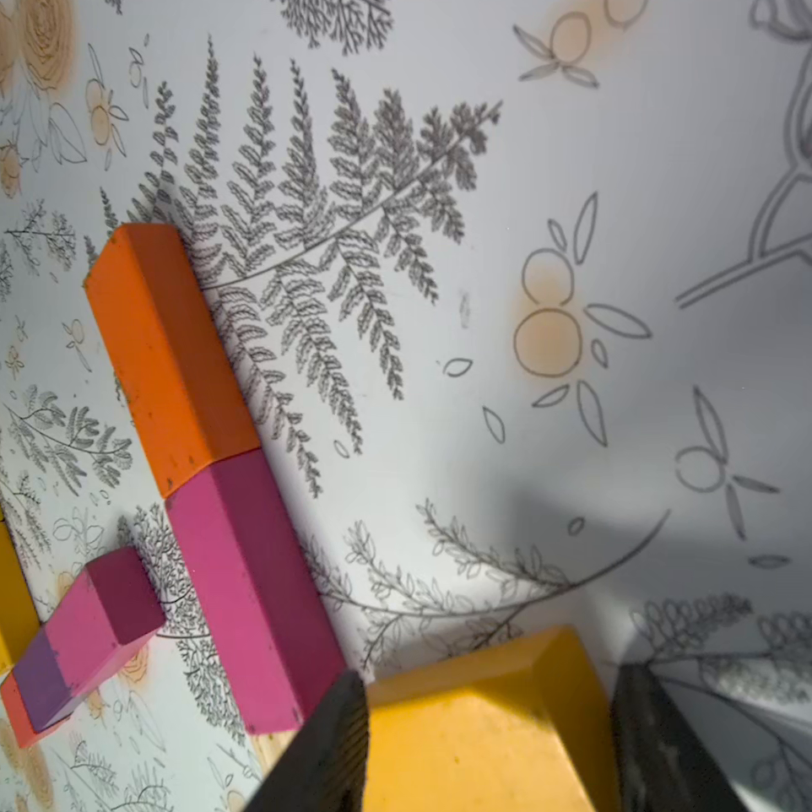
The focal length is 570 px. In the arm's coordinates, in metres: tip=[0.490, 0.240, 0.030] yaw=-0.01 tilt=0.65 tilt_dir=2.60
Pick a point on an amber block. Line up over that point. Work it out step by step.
Amber block: pixel (484, 761)
Where the gripper would land: (489, 701)
Error right in the picture ≈ -0.002 m
Error up in the picture ≈ -0.012 m
Picture right, in the arm's axes = (cos(yaw), sin(yaw)) = (cos(-0.01), sin(-0.01)) = (1.000, -0.010)
Picture up, in the arm's axes = (-sin(yaw), cos(yaw)) = (0.010, 1.000)
Move = error right * picture right + error up * picture up = -0.002 * (1.000, -0.010) + (-0.012) * (0.010, 1.000) = (-0.002, -0.012) m
New position = tip + move = (0.490, 0.240) + (-0.002, -0.012) = (0.488, 0.228) m
Length of the move = sqrt((-0.002)^2 + (-0.012)^2) = 0.012 m
Lined up before the move (within 0.02 m)? 0.012 < 0.02, so yes
